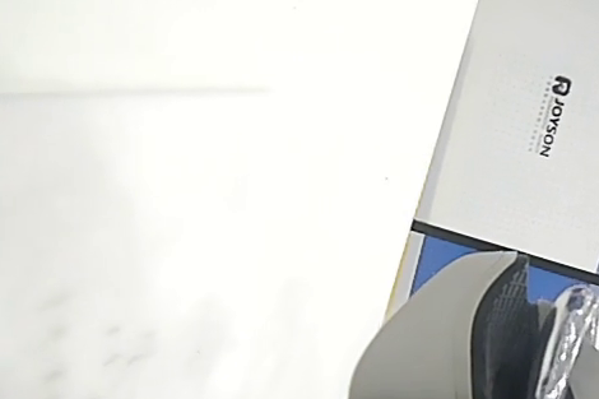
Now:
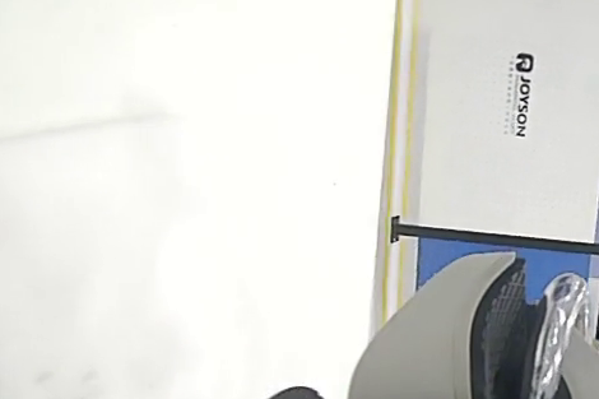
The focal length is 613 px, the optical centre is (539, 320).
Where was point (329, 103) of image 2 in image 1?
[400, 101]
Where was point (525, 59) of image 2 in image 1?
[563, 82]
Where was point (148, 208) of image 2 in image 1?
[234, 179]
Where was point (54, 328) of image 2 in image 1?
[130, 283]
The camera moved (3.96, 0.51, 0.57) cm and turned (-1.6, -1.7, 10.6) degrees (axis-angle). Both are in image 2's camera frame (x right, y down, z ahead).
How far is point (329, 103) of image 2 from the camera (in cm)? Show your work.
In image 1: (400, 101)
Lens distortion: small
With the camera's turn undone = (400, 101) rotated by (1.6, 1.7, -10.6) degrees = (378, 111)
Shift in x = 378 - 329 = 49 px
Pixels from centre = 378 - 539 = -161 px
Depth = (focal length * move right - pixels from centre * move ahead) / shift = (613 * 3.96 - (-161) * 0.57) / 49 = (2427.48 - (-91.77)) / 49 = 2519.25 / 49 = 51.4 cm
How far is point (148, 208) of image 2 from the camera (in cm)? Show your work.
In image 1: (234, 179)
Lens distortion: too large to triangulate
Depth by eye: about 29.4 cm
